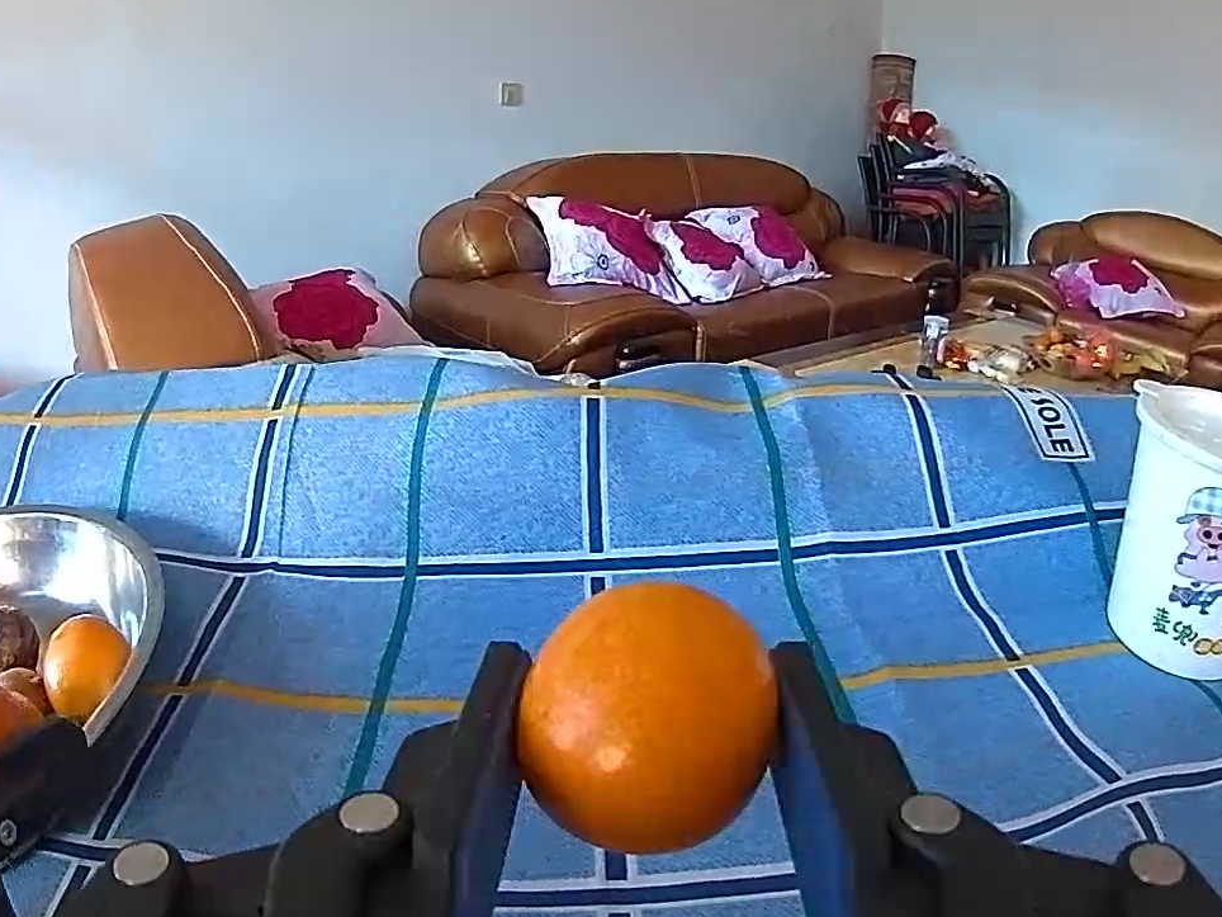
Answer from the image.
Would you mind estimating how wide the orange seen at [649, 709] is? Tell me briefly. It's about 3.4 centimeters across.
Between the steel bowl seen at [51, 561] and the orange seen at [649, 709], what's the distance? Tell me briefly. 32.8 centimeters or so.
